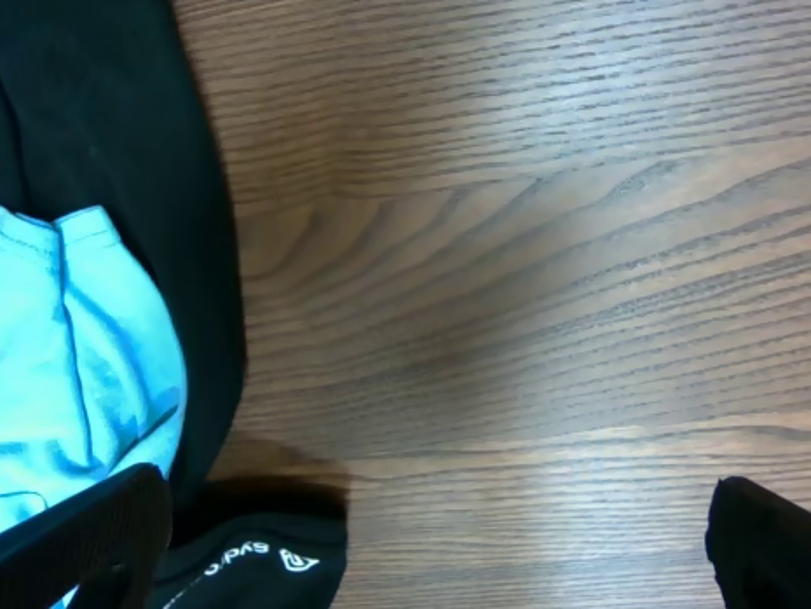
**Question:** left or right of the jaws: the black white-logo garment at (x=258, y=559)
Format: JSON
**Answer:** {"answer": "left"}

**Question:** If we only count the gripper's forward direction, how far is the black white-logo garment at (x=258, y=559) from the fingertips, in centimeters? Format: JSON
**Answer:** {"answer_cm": 11.6}

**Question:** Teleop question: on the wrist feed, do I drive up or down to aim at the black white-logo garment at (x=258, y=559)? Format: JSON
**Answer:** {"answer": "down"}

